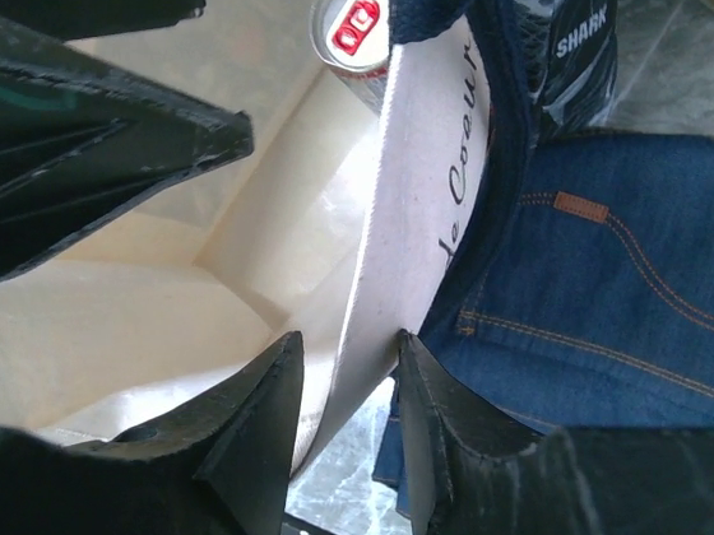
If we only count the gripper's forward direction, how far is the can located at (349, 9) from the fingertips in centimeters?
15.4 centimeters

